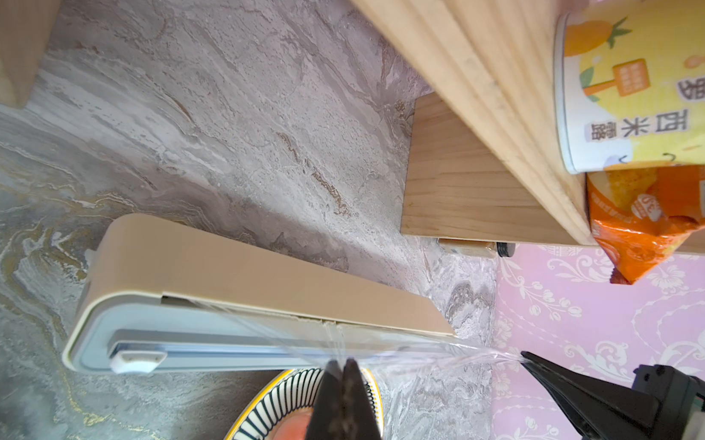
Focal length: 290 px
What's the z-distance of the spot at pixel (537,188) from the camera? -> around 0.148 m
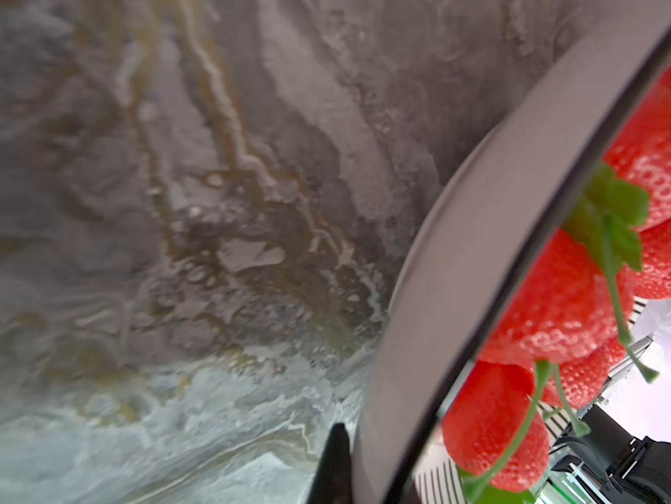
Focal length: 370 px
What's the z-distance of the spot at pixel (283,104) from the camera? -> around 0.073 m
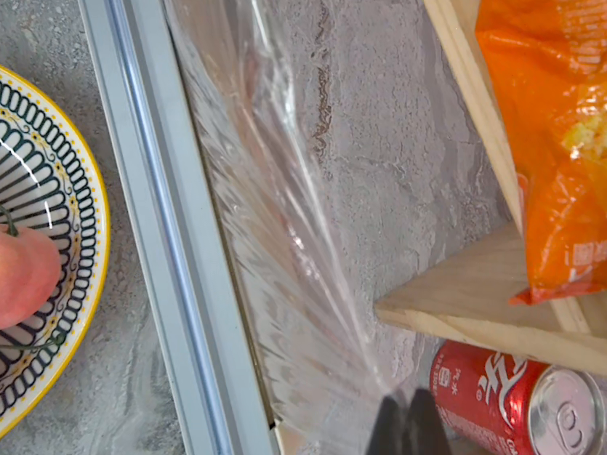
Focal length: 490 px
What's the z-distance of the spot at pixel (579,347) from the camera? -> around 0.168 m
